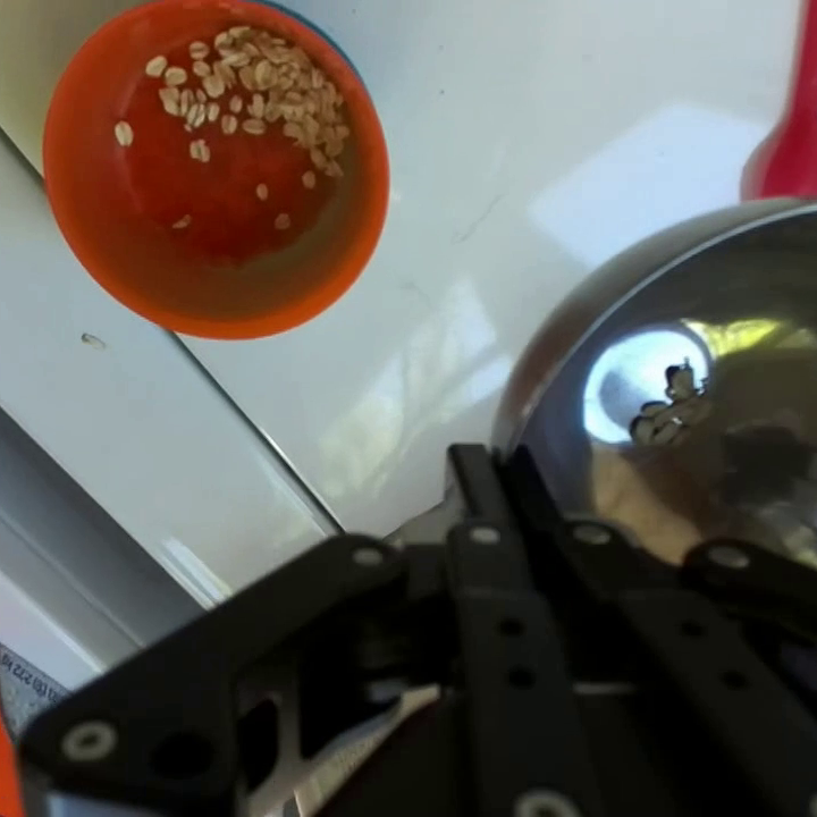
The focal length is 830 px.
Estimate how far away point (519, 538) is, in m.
0.130
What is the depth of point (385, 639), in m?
0.121
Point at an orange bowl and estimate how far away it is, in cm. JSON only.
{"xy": [221, 233], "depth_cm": 34.1}
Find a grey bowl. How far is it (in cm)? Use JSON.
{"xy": [815, 466], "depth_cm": 19.4}
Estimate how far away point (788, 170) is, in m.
0.366
